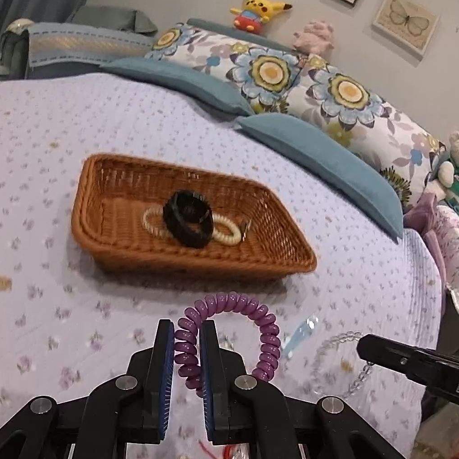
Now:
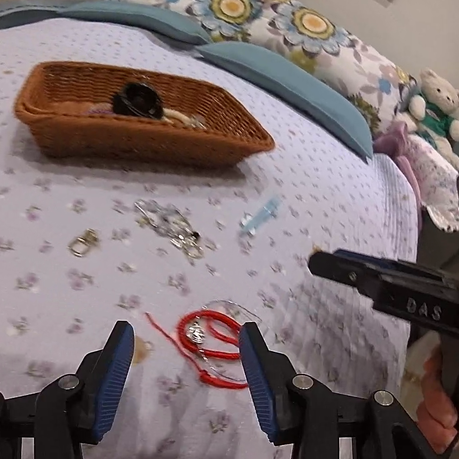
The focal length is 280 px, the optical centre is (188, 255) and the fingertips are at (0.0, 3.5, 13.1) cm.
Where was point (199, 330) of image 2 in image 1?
[241, 455]
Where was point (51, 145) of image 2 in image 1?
[108, 265]
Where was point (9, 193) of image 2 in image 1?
[70, 317]
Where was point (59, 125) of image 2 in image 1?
[119, 258]
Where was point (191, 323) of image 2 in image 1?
[234, 448]
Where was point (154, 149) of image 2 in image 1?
[206, 271]
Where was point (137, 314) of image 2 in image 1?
[192, 443]
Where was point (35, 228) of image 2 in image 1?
[100, 359]
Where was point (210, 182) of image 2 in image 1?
[255, 300]
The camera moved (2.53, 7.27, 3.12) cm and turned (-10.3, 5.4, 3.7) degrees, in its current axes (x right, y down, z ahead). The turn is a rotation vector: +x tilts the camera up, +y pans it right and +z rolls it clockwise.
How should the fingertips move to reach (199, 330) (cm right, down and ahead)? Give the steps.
Same point in image 1: (241, 455)
Lens distortion: too large to triangulate
Estimated depth ≈ 17.9 cm
Right of the camera = (x − centre x) × depth ÷ focal length = (199 − 188) × 17.9 ÷ 280 = 0.7 cm
Down from the camera = (y − centre y) × depth ÷ focal length = (330 − 255) × 17.9 ÷ 280 = 4.8 cm
From the fingertips = (right, down, depth) − fingertips = (0.7, 4.8, 17.9) − (0.0, 3.5, 13.1) = (0.7, 1.3, 4.8) cm
Would closing now pinch that exact spot? no
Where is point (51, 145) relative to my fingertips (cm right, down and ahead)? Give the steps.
Same point in image 1: (108, 265)
Lens distortion: too large to triangulate
Estimated depth ≈ 23.1 cm
Right of the camera ≈ -13.2 cm
Down from the camera ≈ -10.5 cm
From the fingertips = (right, down, depth) − fingertips = (-13.2, -10.5, 23.1) − (0.0, 3.5, 13.1) = (-13.2, -14.0, 10.0) cm
Would closing now pinch that exact spot? no
